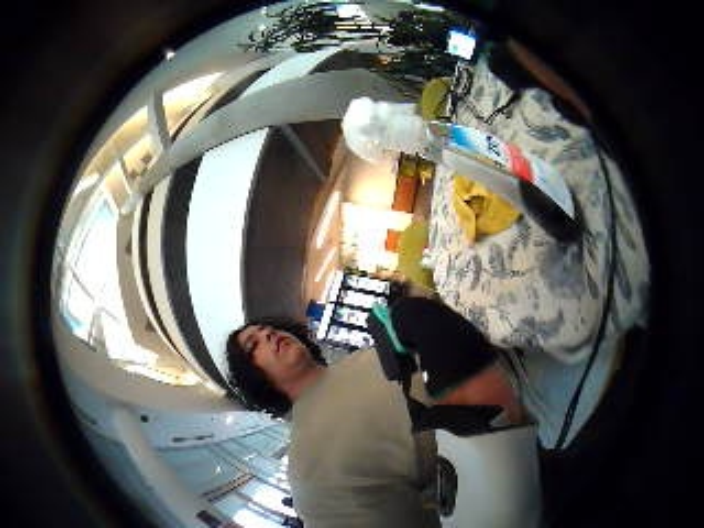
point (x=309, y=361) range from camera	46 centimetres
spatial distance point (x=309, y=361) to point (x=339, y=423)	21 centimetres
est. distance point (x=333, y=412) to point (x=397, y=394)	14 centimetres
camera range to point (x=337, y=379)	41 centimetres
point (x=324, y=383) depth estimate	41 centimetres
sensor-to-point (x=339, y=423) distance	28 centimetres
